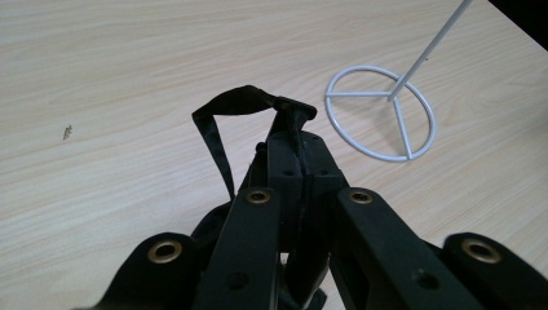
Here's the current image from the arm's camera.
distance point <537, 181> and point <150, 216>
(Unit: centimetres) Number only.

42.7

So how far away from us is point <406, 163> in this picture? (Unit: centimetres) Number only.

30.9

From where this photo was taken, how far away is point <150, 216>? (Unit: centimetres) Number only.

23.9

